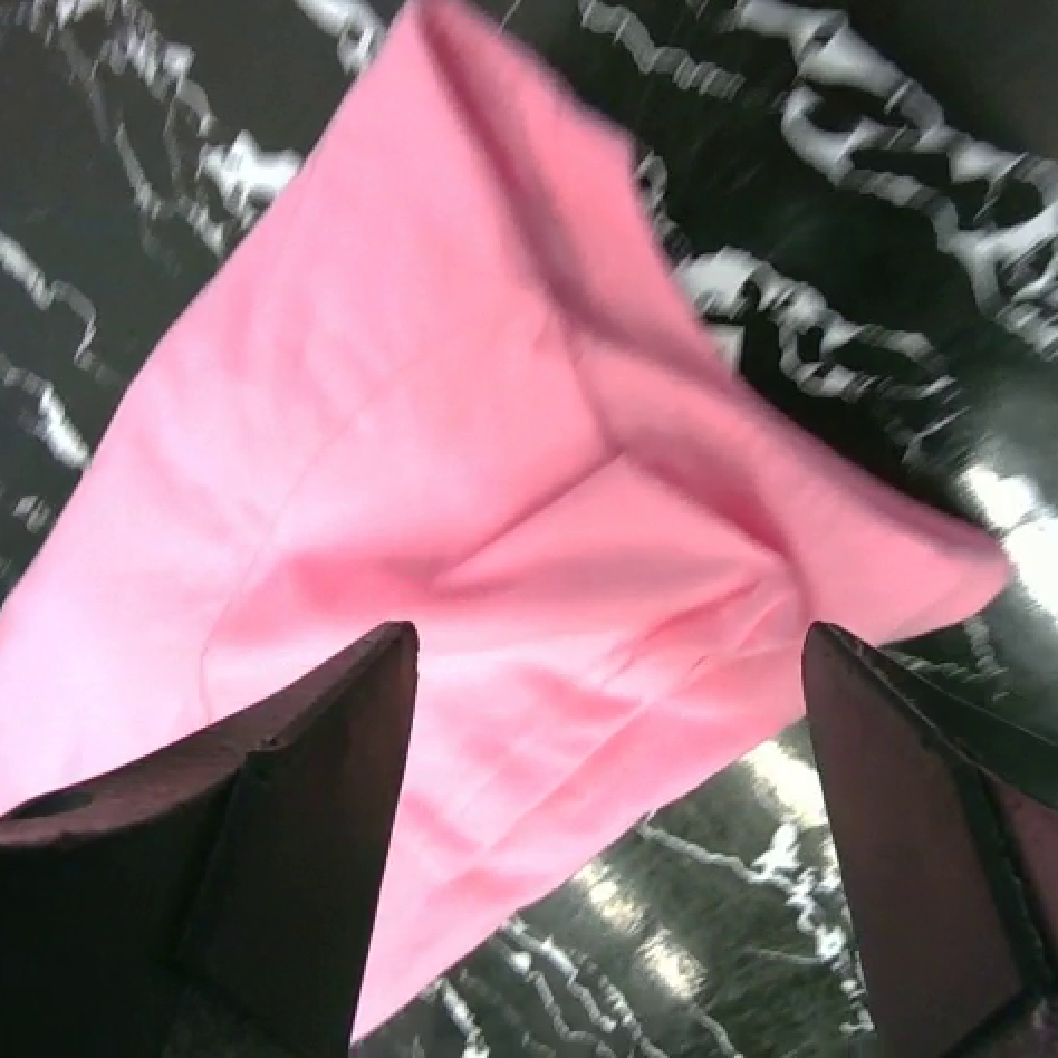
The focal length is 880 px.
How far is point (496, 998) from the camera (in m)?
0.325
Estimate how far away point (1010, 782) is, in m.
0.081
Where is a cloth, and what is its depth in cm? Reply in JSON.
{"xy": [545, 547], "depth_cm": 24.2}
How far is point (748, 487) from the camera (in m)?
0.225
